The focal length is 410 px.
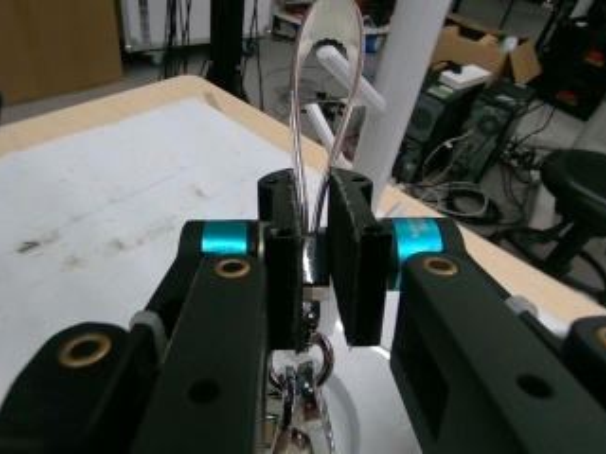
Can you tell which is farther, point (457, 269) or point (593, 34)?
point (593, 34)

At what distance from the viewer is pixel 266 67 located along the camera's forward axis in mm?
2296

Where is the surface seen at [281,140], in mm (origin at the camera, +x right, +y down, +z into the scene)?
(-28, -109, 521)

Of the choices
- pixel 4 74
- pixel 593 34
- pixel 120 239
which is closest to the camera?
pixel 120 239

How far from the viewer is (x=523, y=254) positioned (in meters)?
1.27

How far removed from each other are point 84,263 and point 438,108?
4.385 ft

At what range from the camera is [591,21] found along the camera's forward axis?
6.791 feet

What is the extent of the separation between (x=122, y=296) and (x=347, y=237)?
26.8cm

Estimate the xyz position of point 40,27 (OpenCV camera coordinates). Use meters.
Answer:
(-1.025, -0.782, 1.535)

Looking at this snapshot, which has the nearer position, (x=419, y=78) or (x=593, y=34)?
(x=419, y=78)

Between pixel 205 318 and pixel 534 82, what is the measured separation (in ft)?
8.94

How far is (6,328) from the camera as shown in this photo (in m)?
0.28

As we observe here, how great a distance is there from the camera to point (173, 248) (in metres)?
0.35

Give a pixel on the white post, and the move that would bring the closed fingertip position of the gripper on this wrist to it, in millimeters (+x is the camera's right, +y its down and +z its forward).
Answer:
(408, 97), offset (44, -63, 69)

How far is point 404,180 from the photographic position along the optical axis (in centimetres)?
163.0

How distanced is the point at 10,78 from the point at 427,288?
1990mm

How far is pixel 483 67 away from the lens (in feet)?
6.96

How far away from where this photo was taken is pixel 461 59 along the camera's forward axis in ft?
7.12
